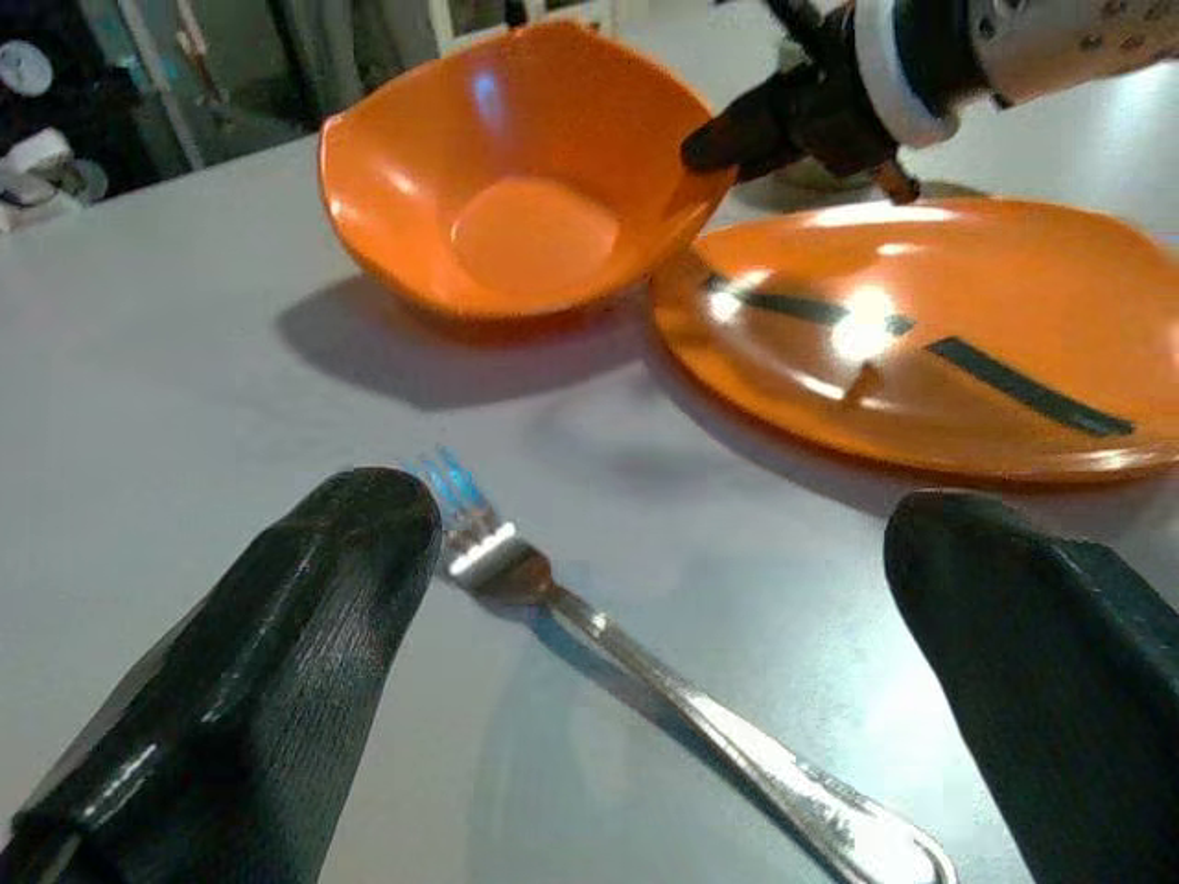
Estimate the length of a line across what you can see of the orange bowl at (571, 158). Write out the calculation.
Physical size ~ 18.7 cm
Edges: (344, 246), (703, 107)
Apparent size = sqrt((703 - 344)**2 + (246 - 107)**2) = 385 px
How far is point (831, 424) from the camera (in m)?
0.271
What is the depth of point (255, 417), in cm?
32.0
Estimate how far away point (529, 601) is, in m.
0.228
